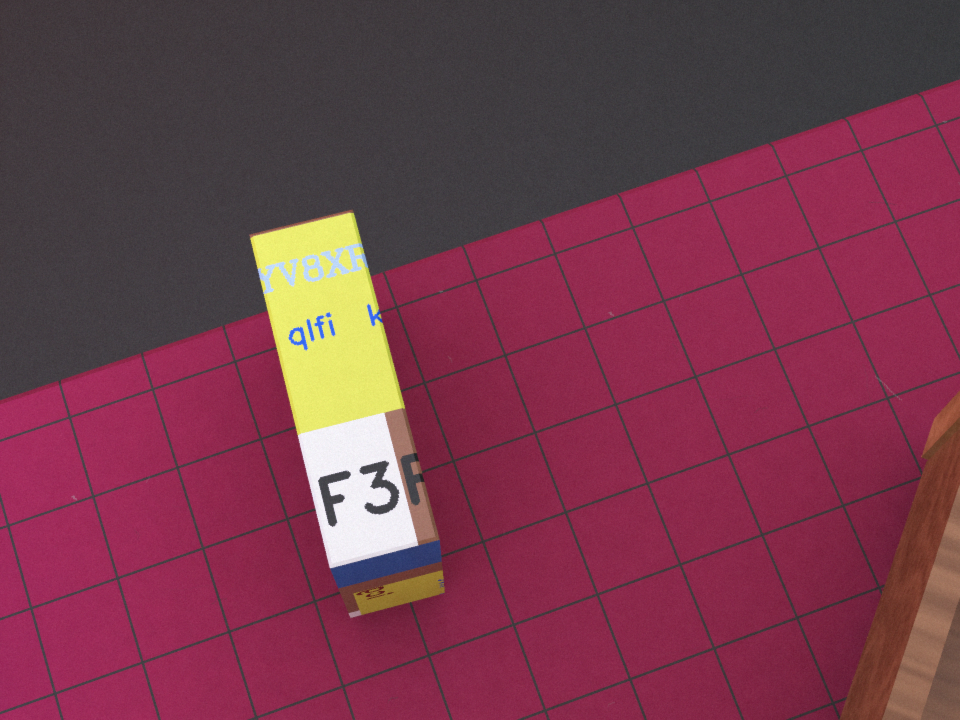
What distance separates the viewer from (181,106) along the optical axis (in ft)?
5.087

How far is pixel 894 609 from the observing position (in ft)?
1.394

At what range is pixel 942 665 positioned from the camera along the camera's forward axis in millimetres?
444

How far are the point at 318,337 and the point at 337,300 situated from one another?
0.42 inches

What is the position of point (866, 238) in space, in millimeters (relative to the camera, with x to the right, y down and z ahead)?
(114, -36, 499)

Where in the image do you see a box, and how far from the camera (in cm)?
[349, 414], 40.9 cm

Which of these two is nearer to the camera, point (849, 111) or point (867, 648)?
point (867, 648)

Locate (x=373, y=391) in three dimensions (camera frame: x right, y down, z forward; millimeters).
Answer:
(-26, 8, 411)

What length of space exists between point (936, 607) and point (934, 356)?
114 mm

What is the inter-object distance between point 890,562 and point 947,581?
0.074 metres

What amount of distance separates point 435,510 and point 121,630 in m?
0.092

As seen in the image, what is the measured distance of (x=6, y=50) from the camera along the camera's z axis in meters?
1.568

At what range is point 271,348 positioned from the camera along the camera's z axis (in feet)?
1.601

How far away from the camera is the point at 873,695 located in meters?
0.408

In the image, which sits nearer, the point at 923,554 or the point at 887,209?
the point at 923,554

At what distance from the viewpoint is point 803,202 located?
50.3 cm

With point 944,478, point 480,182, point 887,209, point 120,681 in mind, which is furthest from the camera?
point 480,182

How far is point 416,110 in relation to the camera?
155.0 centimetres
